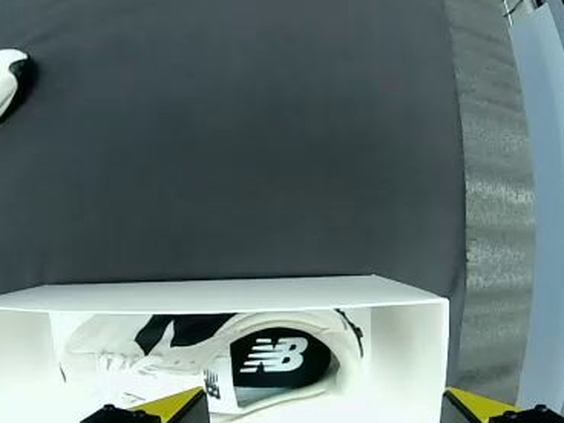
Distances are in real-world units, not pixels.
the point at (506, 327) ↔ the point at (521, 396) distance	22.9 cm
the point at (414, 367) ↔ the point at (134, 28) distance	46.5 cm
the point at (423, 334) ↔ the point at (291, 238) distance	15.7 cm
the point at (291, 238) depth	31.4 cm
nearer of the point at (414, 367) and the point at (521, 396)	the point at (414, 367)
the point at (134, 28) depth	32.5 cm
